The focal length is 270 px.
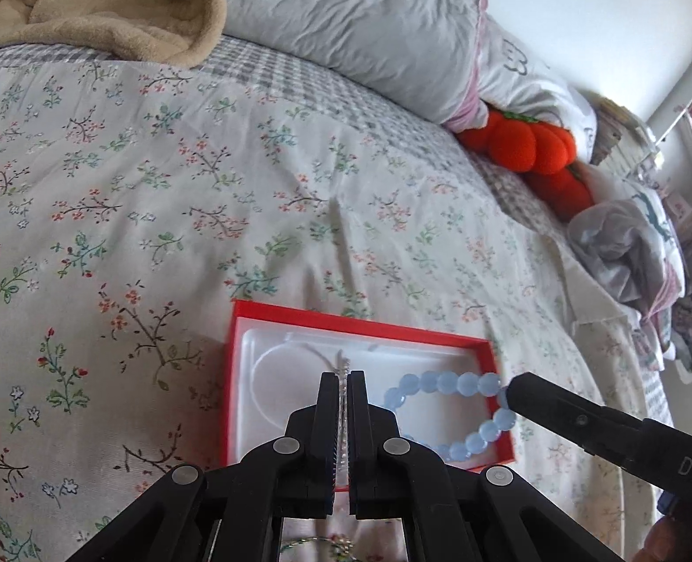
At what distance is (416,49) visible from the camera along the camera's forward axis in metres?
0.502

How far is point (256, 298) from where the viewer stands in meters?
0.220

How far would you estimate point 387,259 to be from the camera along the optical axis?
325mm

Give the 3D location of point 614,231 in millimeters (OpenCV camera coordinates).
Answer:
(610, -119, 537)

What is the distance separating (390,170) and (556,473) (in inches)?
16.44

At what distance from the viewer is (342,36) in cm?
48.6

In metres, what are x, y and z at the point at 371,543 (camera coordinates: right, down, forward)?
(0.016, 0.166, 0.153)

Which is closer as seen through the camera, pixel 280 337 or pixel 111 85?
pixel 280 337

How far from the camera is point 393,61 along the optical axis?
1.709ft

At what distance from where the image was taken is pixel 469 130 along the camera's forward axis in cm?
69.5

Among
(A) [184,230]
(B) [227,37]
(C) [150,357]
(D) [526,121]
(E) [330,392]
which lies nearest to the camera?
(E) [330,392]

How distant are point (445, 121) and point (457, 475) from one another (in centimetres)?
75.4

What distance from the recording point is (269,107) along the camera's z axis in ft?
1.076

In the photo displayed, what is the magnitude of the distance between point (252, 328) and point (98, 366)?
100mm

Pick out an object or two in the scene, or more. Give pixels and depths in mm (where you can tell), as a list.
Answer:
- flowery bedspread [170, 216]: 235 mm
- silver chain [345, 419]
- blue bead bracelet [452, 384]

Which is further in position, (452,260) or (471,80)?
(471,80)

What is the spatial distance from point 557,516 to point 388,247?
0.313 meters

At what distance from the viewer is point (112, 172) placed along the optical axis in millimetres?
231
